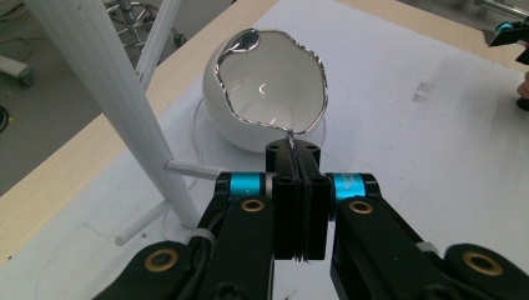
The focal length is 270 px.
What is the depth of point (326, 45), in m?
0.445
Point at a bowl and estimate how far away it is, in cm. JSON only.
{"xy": [250, 134], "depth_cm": 25.6}
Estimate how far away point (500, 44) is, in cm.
34.6
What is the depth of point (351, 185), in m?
0.085
